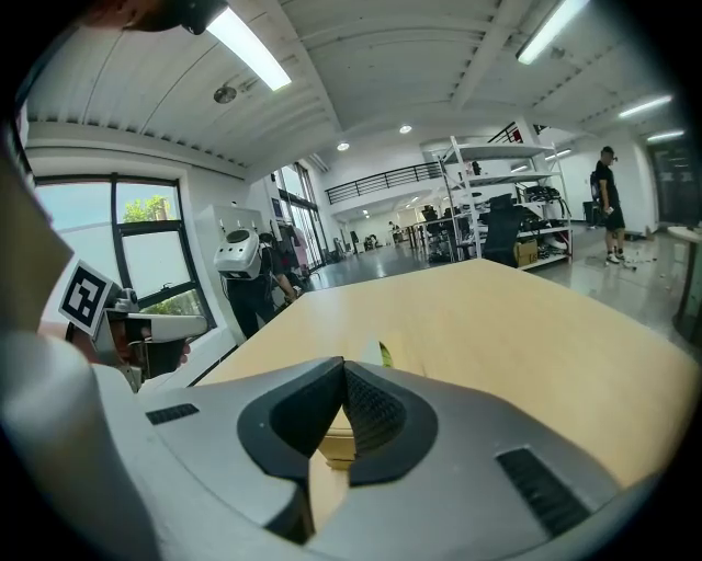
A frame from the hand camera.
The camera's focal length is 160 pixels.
Compute the norm of the vector from pixel <399, 151> to pixel <284, 245>.
(a) 3.98 m (b) 0.52 m (c) 1.03 m (d) 2.02 m
Answer:
(a)
Which has the lower depth value, pixel <389, 208> or pixel <439, 343>?
(a) pixel <439, 343> (b) pixel <389, 208>
Answer:
(a)
For this image, determine the depth of pixel <284, 245>.
(a) 6.03 m (b) 3.06 m
Answer:
(b)
How far off is pixel <255, 156> from whoever took this picture?
(a) 2.17 m (b) 4.71 m
Answer:
(a)
Could you estimate how far pixel <264, 353> is from the camera?
(a) 1.17 m (b) 0.42 m (c) 0.70 m (d) 1.95 m
Answer:
(b)
